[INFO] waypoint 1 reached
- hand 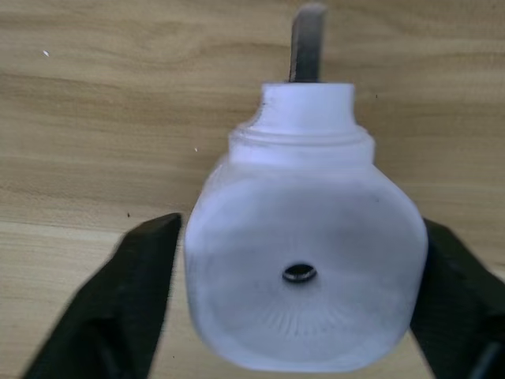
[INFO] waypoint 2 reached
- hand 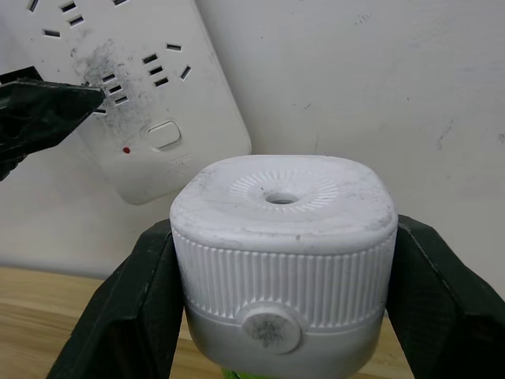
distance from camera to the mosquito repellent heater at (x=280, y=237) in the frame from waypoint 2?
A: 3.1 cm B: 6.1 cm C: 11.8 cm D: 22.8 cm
B

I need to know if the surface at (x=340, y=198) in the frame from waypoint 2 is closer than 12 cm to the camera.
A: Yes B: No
A

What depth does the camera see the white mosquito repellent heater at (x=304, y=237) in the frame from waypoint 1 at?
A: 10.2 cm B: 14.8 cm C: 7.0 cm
C

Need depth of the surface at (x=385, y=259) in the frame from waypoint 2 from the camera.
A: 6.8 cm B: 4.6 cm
A

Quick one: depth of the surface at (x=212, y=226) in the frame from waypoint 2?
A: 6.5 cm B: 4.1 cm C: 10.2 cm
A

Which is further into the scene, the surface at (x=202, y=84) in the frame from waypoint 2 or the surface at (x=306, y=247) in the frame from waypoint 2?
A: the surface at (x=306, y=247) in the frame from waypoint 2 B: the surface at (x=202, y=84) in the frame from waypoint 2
B

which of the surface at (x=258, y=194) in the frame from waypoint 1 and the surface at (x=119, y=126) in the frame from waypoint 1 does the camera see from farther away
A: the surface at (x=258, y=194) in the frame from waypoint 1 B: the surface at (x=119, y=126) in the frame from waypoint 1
B

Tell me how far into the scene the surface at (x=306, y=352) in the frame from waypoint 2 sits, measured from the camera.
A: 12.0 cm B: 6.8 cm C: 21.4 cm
B

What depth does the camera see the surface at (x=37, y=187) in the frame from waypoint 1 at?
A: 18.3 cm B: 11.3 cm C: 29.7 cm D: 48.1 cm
B

